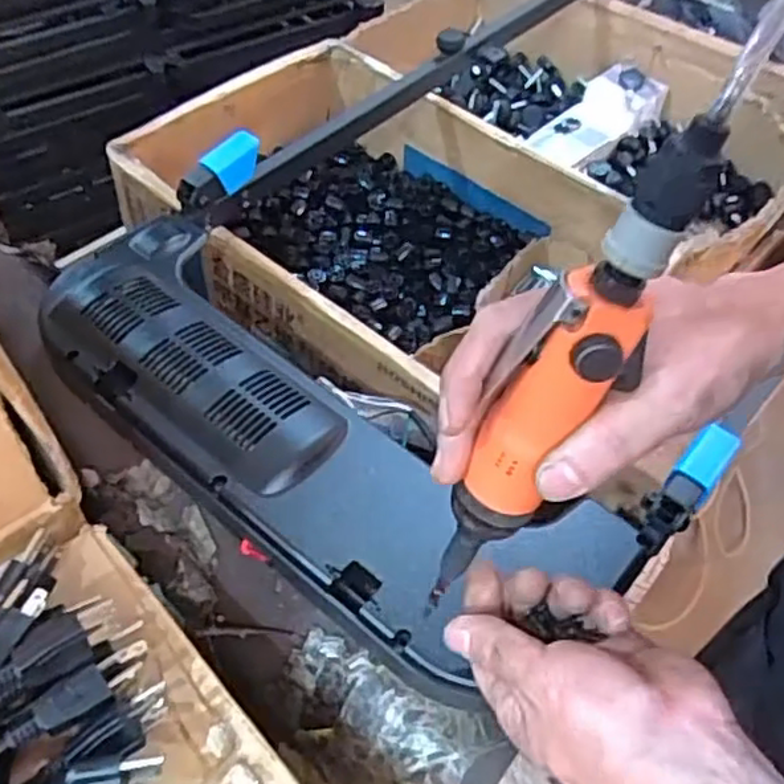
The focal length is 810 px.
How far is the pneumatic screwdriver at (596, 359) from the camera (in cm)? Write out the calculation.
Edge pixels: (725, 117), (429, 607)
True size parallel to the image plane ≈ 24.2 cm
Size in the image = √((725 - 429)² + (607 - 117)²) = 572 px
Distance from the camera = focal length · true size / size in the image = 810 · 24.2 / 572 = 34.3 cm
